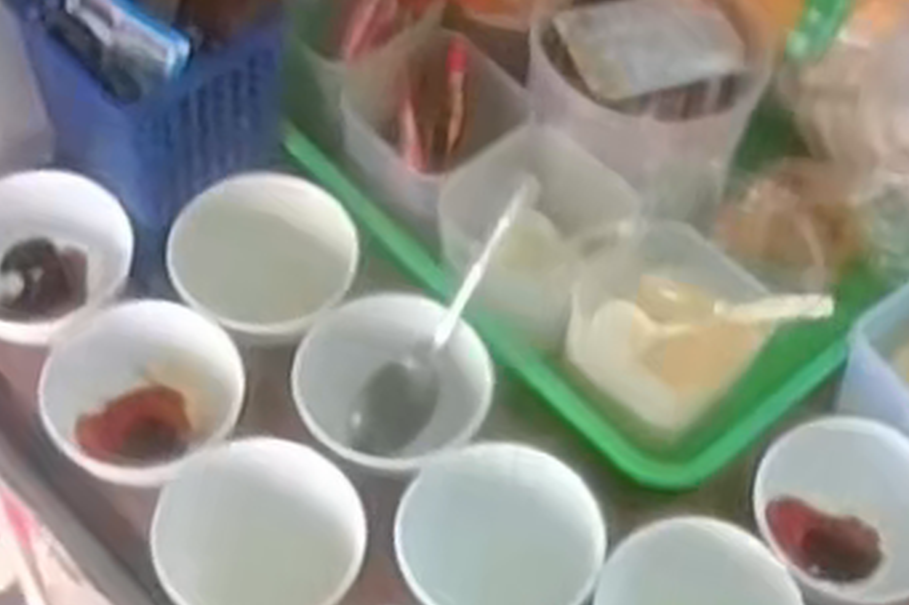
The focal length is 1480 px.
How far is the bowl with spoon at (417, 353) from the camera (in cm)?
71.8
